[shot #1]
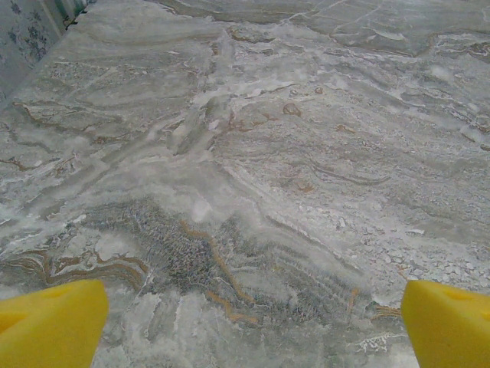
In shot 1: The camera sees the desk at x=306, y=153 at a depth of 20.7 cm.
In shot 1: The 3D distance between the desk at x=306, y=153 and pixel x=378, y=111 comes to 7.5 cm.
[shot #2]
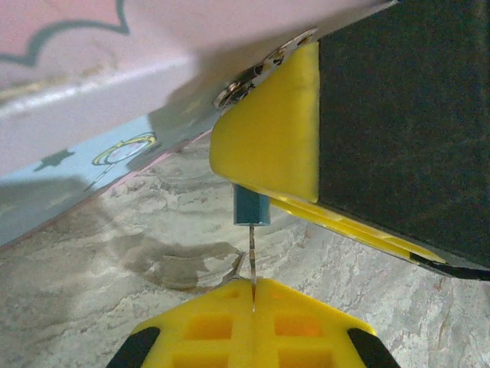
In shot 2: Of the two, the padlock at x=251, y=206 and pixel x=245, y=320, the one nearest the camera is pixel x=245, y=320.
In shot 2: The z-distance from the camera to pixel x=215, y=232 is 12.0 cm.
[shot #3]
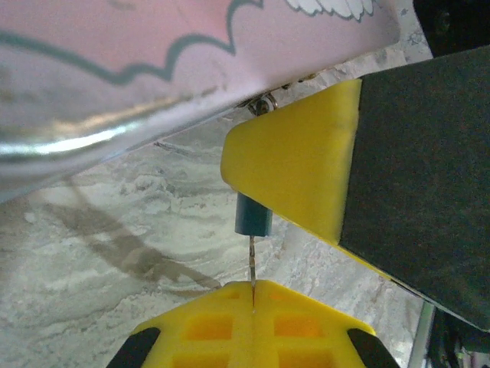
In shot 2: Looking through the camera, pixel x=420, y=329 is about 17.8 cm away.
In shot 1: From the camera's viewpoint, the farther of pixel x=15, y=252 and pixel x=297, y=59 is pixel x=297, y=59.
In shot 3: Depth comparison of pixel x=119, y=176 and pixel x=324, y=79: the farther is pixel x=324, y=79.
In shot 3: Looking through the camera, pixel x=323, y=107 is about 6.1 cm away.
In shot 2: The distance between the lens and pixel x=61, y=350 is 8.0 cm.
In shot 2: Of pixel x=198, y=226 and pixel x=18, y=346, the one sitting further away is pixel x=198, y=226.
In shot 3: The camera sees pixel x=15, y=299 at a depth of 7.4 cm.
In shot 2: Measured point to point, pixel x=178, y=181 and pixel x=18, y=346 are 6.8 cm apart.
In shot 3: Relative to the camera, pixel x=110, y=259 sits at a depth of 9.3 cm.
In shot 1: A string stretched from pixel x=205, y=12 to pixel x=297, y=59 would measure 13.9 cm.
